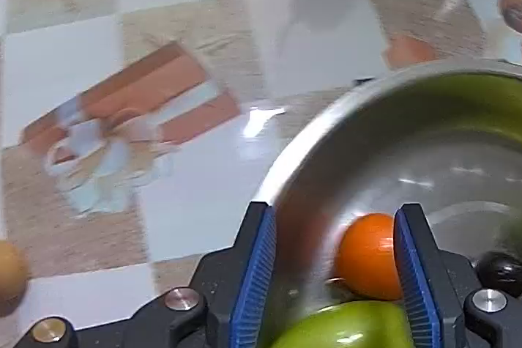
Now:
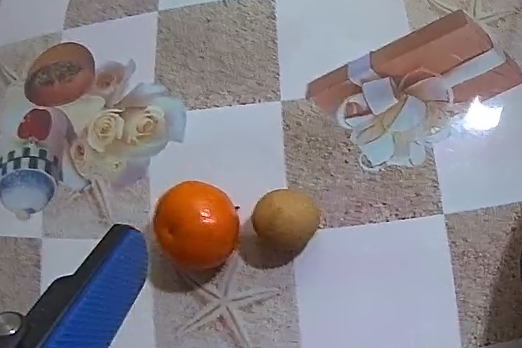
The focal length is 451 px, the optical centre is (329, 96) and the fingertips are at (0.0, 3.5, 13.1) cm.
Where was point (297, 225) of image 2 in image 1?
[3, 275]
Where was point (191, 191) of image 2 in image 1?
out of view
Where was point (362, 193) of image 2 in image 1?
[70, 242]
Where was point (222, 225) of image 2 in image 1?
out of view
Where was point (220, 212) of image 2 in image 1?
out of view
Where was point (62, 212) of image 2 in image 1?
out of view
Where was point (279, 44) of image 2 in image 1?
[1, 89]
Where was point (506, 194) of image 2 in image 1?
[218, 238]
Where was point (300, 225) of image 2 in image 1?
[6, 275]
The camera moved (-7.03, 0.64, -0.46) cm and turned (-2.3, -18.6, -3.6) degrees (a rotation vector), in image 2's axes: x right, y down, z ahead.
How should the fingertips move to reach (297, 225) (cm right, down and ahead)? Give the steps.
Match in image 1: (3, 275)
Lens distortion: too large to triangulate
Estimated depth ≈ 17.1 cm
Right of the camera = (x - centre x) × depth / focal length = (297 - 329) × 17.1 / 451 = -1.2 cm
Down from the camera = (y - centre y) × depth / focal length = (225 - 96) × 17.1 / 451 = 4.9 cm
From the fingertips = (right, down, depth) - fingertips = (-1.2, 4.9, 17.1) - (0.0, 3.5, 13.1) = (-1.2, 1.4, 4.0) cm
Between the fingers? no
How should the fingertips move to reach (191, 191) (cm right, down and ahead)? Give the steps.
Match in image 1: out of view, so can't triangulate
Estimated depth ≈ 17.1 cm
Right of the camera ≈ -5.5 cm
Down from the camera ≈ 3.8 cm
From the fingertips = (right, down, depth) - fingertips = (-5.5, 3.8, 17.1) - (0.0, 3.5, 13.1) = (-5.5, 0.3, 4.0) cm
Between the fingers? no
